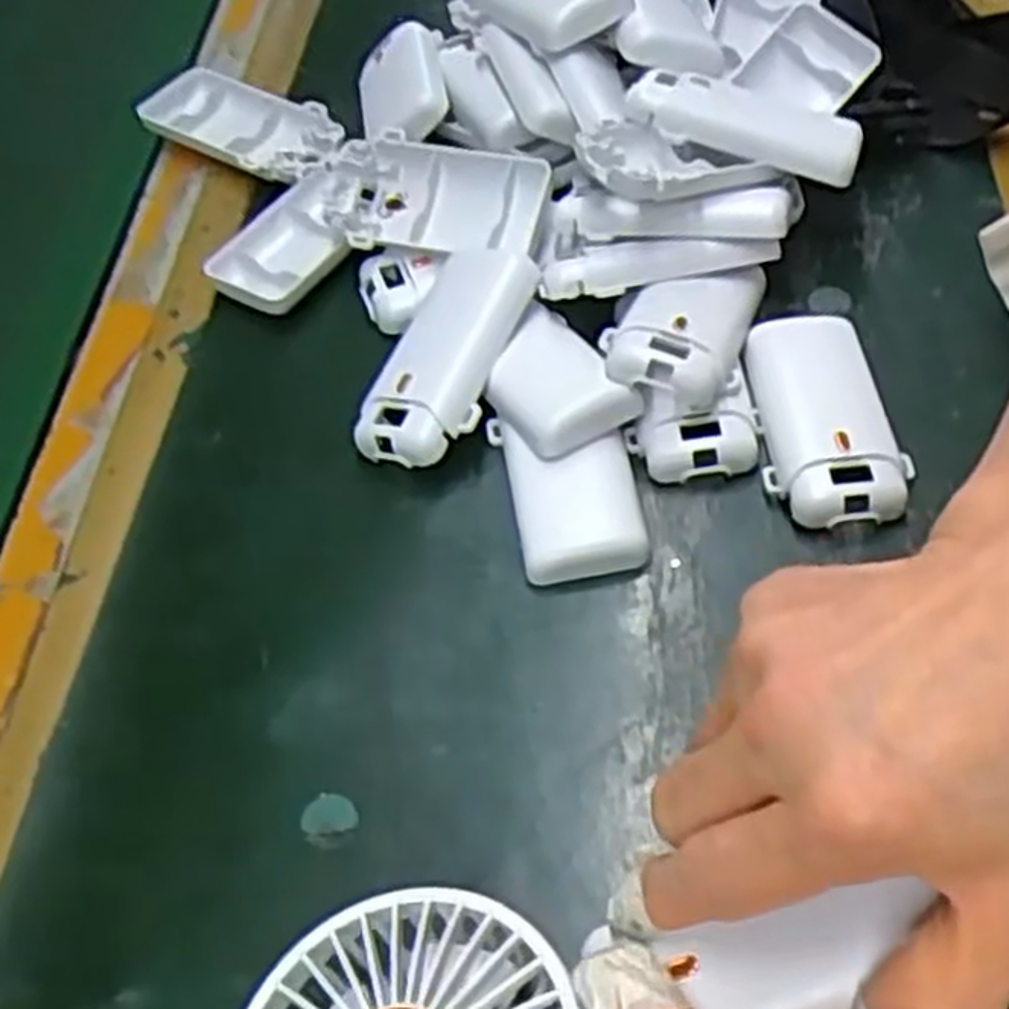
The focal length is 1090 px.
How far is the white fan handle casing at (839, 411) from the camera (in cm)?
39.4
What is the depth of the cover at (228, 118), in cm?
51.3
